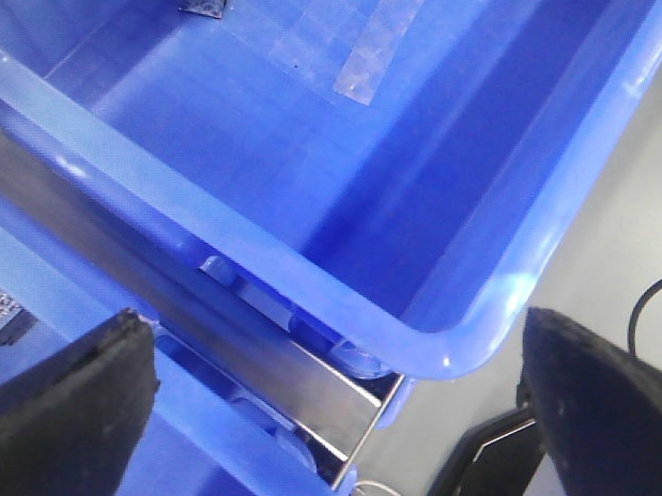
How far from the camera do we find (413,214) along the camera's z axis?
358mm

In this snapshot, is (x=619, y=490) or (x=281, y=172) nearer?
(x=619, y=490)

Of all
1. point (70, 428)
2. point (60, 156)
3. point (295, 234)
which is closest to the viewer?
point (70, 428)

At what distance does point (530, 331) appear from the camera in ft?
0.318

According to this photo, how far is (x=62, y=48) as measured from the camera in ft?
1.160

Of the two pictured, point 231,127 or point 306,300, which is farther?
point 231,127

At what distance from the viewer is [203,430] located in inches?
6.45

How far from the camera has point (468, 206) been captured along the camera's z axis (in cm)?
36.2

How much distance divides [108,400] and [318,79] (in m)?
0.337

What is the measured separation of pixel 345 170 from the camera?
1.200ft

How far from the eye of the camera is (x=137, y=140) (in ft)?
1.166

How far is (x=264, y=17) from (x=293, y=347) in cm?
25.0

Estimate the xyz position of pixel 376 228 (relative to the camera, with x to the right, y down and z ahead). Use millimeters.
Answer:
(31, -13, 354)

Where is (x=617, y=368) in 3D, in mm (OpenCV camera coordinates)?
(41, 17, 77)

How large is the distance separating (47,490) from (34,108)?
0.156 meters

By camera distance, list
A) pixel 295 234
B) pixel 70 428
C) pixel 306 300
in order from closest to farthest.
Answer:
pixel 70 428 < pixel 306 300 < pixel 295 234

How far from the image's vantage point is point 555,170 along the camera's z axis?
199 millimetres

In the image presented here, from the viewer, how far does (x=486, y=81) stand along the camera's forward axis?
39.3 centimetres

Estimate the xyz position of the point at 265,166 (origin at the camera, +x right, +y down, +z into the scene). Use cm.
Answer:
(-4.5, -5.7, 36.2)

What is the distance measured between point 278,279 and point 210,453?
0.186ft

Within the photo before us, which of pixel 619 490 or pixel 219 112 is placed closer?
pixel 619 490

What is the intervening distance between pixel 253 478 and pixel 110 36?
332mm

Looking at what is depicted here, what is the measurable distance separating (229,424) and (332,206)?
21.2 cm
